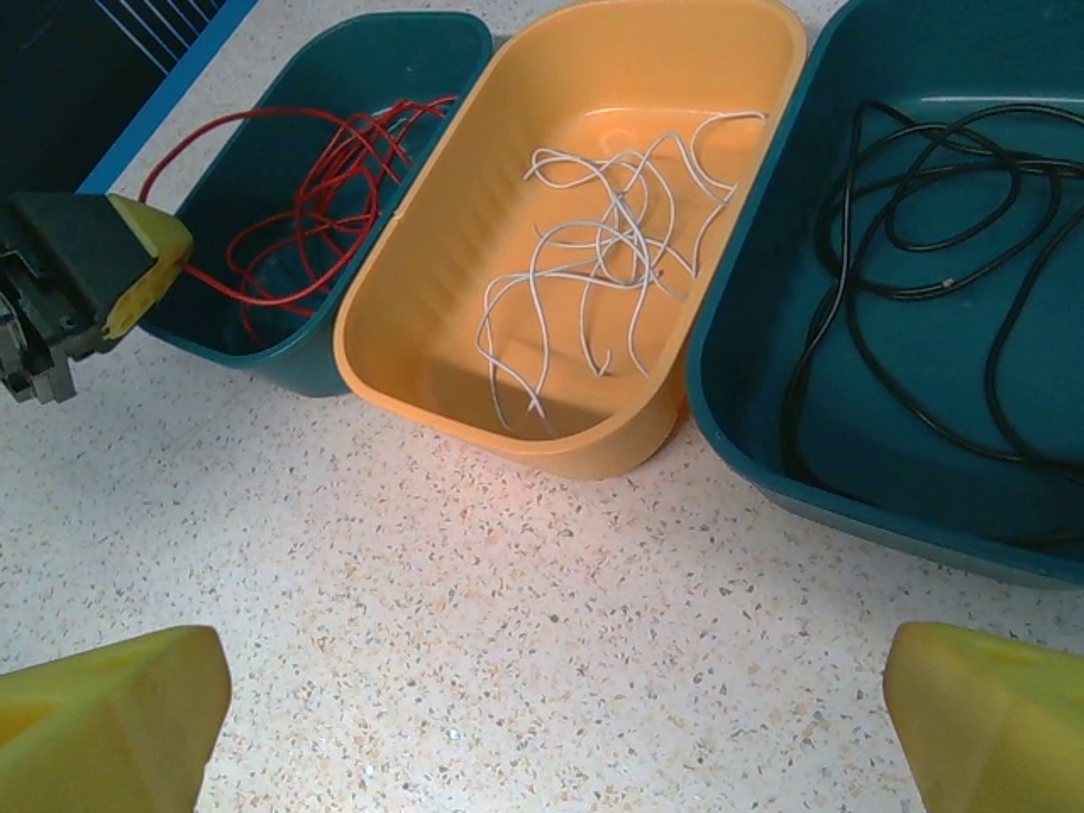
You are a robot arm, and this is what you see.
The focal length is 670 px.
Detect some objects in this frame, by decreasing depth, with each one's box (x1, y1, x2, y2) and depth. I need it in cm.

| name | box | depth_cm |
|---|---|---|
| teal plastic bin | [141, 12, 493, 396] | 44.3 |
| orange plastic bin | [334, 0, 806, 479] | 37.1 |
| white wire | [476, 110, 766, 435] | 34.1 |
| black cable | [779, 102, 1084, 505] | 30.4 |
| teal plastic bin | [688, 0, 1084, 588] | 24.3 |

